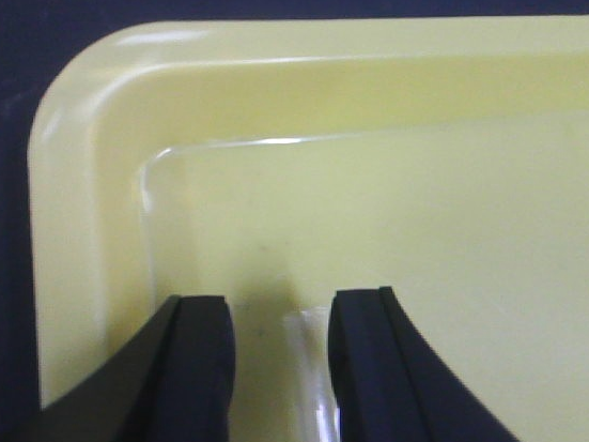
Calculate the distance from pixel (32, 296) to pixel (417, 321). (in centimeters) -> 11.5
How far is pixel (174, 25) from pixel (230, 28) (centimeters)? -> 1.6
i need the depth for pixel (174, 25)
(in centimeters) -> 14.8
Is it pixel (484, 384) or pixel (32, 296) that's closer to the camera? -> pixel (32, 296)
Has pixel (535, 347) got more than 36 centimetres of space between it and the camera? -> No.
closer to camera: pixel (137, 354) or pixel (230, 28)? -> pixel (137, 354)
